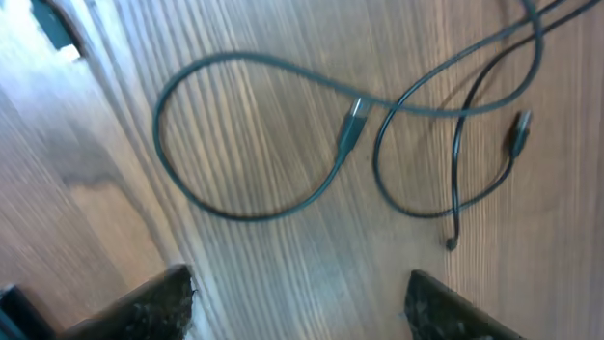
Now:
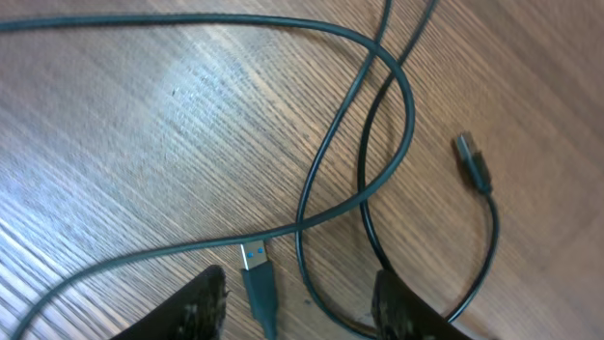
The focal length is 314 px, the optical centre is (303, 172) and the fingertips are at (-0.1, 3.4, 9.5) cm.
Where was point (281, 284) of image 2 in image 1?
[361, 137]
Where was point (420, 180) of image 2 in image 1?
[481, 127]
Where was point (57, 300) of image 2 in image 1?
[222, 62]
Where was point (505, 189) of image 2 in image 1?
[522, 162]
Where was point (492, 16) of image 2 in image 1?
out of view
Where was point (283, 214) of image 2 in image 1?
[390, 94]
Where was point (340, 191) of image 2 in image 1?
[432, 102]
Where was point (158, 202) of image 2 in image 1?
[322, 36]
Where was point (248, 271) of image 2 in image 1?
[353, 117]
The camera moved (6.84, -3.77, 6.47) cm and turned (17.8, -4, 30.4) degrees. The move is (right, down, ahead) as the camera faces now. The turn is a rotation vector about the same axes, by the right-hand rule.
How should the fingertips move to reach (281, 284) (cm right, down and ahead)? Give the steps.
Match in image 1: (361, 137)
Lens distortion: small
Without the rotation = (361, 137) rotated by (-17.8, 4, -30.4) degrees = (382, 200)
Disparity in x = 382 − 281 = 101 px
Pixels from centre = 382 − 303 = 79 px
Depth = (focal length × move right − pixels from centre × move ahead) ÷ disparity = (314 × 6.84 − 79 × 6.47) ÷ 101 = (2147.76 − 511.13) ÷ 101 = 1636.63 ÷ 101 = 16.2 cm
Right of the camera = (x − centre x) × depth ÷ focal length = (281 − 303) × 16.2 ÷ 314 = -1.1 cm
Down from the camera = (y − centre y) × depth ÷ focal length = (284 − 172) × 16.2 ÷ 314 = 5.8 cm
Offset = (right, down, depth) − fingertips = (-1.1, 5.8, 16.2) − (-0.1, 3.4, 9.5) = (-1.0, 2.4, 6.7) cm
Is that point where the fingertips would close? no
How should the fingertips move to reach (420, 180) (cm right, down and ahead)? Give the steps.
Match in image 1: (481, 127)
Lens distortion: small
Without the rotation = (481, 127) rotated by (-17.8, 4, -30.4) degrees = (479, 131)
Disparity in x = 479 − 420 = 59 px
Pixels from centre = 479 − 303 = 176 px
Depth = (focal length × move right − pixels from centre × move ahead) ÷ disparity = (314 × 6.84 − 176 × 6.47) ÷ 59 = (2147.76 − 1138.72) ÷ 59 = 1009.04 ÷ 59 = 17.1 cm
Right of the camera = (x − centre x) × depth ÷ focal length = (420 − 303) × 17.1 ÷ 314 = 6.4 cm
Down from the camera = (y − centre y) × depth ÷ focal length = (180 − 172) × 17.1 ÷ 314 = 0.4 cm
Offset = (right, down, depth) − fingertips = (6.4, 0.4, 17.1) − (-0.1, 3.4, 9.5) = (6.5, -3.0, 7.6) cm
Is that point where the fingertips would close? no
